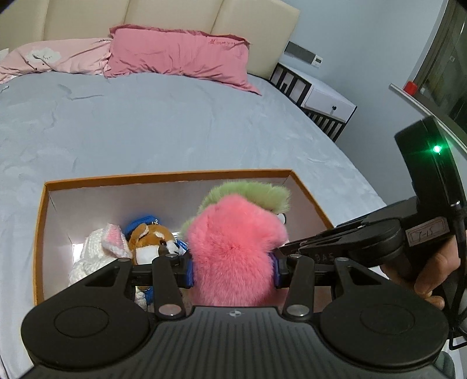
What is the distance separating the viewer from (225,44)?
0.913 m

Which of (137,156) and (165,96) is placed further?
(165,96)

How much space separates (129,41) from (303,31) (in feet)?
3.590

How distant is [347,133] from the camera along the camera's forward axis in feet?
4.583

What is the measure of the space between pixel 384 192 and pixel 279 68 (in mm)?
1064

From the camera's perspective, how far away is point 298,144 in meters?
0.668

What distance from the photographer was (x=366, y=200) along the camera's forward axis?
588mm

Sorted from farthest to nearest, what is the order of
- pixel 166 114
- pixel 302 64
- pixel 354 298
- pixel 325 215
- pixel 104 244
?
pixel 302 64, pixel 166 114, pixel 325 215, pixel 104 244, pixel 354 298

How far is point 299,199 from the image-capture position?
0.279m

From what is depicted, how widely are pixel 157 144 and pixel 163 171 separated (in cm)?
8.7

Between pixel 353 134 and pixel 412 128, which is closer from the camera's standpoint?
pixel 412 128

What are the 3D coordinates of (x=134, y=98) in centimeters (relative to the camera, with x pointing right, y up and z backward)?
(-29.2, 27.8, -54.1)

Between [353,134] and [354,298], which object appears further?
[353,134]

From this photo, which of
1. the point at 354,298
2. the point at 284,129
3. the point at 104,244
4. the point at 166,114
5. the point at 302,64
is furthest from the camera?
the point at 302,64

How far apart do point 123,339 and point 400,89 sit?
66.65 inches

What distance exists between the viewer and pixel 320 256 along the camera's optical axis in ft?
0.455

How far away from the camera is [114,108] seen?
1.561 ft

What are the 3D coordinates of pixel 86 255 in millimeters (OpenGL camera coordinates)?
(-142, -58, -167)

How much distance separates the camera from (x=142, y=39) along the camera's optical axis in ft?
2.384

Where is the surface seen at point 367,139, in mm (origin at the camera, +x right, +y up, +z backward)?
(917, 381, -1279)

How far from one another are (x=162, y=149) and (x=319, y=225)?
33.3cm

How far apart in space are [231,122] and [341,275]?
1.939ft

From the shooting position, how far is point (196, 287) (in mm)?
104
